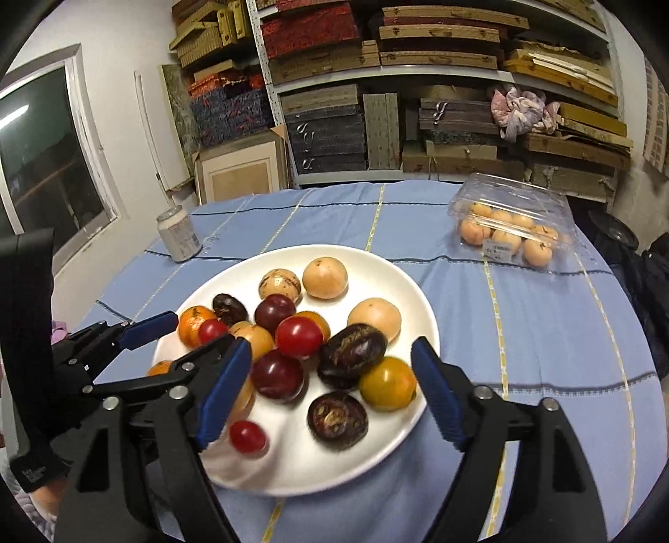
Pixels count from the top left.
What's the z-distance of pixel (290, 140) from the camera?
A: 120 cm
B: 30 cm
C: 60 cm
A
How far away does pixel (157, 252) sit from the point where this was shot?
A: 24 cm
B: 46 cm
B
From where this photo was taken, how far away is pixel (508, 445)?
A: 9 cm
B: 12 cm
B
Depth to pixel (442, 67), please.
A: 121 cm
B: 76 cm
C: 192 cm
B
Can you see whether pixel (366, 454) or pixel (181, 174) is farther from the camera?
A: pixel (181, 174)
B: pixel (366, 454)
A
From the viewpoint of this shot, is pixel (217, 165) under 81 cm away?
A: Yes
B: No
B
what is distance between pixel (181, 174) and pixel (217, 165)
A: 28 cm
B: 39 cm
A
